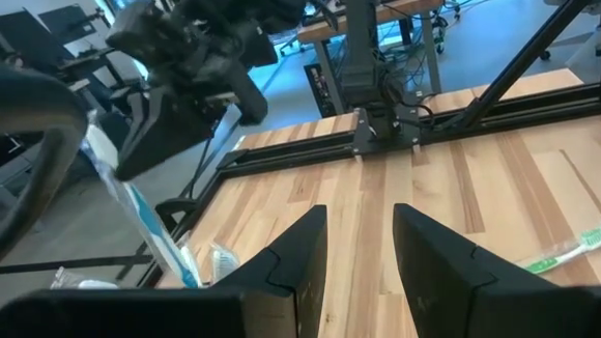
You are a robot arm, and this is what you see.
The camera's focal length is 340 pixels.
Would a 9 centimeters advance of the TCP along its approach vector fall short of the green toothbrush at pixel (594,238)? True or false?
True.

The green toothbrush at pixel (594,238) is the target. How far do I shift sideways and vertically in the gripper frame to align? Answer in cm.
Right: 27.2 centimeters; down: 15.3 centimeters.

